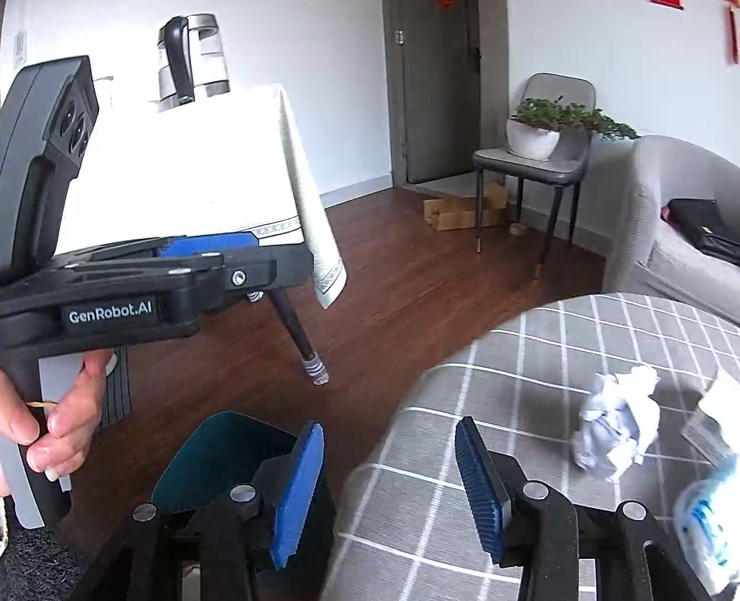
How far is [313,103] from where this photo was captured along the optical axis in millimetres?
1760

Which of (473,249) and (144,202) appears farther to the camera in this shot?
(473,249)

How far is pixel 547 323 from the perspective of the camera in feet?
0.786

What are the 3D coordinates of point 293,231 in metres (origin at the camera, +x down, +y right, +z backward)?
(-0.119, -0.130, -0.579)

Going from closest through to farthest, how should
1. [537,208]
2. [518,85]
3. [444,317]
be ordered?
[444,317] → [518,85] → [537,208]

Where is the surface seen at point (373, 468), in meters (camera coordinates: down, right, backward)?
(0.084, 0.001, -0.160)

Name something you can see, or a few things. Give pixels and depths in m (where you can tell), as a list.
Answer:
- white packet [739,424]
- crumpled white paper ball [618,427]: 0.117 m
- teal bin [209,452]: 0.487 m
- blue-and-white wrapper [714,522]
- round checked table [446,520]: 0.132 m

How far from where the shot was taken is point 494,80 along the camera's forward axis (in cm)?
219.5

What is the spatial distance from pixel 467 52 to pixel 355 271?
2.103 m

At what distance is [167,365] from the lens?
1025mm

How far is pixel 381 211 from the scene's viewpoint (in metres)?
1.965

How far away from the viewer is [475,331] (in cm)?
102.7

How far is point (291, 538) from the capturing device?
0.065m

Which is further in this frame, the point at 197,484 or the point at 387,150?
the point at 387,150

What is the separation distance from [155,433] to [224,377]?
27.9 cm

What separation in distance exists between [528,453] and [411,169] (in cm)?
243.9

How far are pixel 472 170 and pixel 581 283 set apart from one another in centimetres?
178.4

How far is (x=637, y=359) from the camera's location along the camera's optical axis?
0.198m
